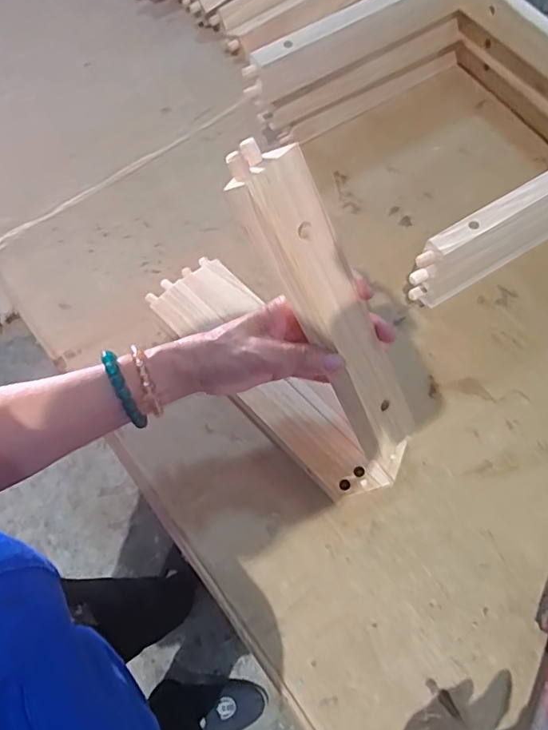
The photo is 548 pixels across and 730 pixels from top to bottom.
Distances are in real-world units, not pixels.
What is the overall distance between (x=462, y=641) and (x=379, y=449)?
0.170 metres

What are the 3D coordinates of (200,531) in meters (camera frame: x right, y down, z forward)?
(-0.063, 0.147, 0.452)

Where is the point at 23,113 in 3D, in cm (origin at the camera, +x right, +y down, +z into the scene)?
(-30.2, -30.1, 66.8)

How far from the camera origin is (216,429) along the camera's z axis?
49.7 centimetres

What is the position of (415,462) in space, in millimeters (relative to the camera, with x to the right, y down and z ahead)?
(131, 91, 473)

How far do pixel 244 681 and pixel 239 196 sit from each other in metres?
1.063

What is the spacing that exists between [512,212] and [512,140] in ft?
0.900

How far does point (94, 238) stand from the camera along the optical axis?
1.937ft

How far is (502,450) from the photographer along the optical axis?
47.4 cm

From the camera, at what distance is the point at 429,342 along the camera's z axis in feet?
1.727

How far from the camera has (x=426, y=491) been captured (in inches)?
18.16

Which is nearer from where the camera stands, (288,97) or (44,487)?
(288,97)

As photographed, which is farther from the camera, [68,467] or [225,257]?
[68,467]

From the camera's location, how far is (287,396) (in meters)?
0.481

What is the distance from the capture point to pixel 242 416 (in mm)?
500

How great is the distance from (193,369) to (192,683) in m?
0.957

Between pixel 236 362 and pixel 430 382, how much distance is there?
9.04 inches

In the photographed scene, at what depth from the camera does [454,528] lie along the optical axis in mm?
445

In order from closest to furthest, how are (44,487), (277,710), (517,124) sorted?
(517,124), (277,710), (44,487)

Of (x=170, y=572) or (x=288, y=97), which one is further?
(x=170, y=572)

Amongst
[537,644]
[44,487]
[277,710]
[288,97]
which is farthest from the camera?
[44,487]

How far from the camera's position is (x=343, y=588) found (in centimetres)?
43.0

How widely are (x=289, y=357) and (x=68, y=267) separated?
1.058ft
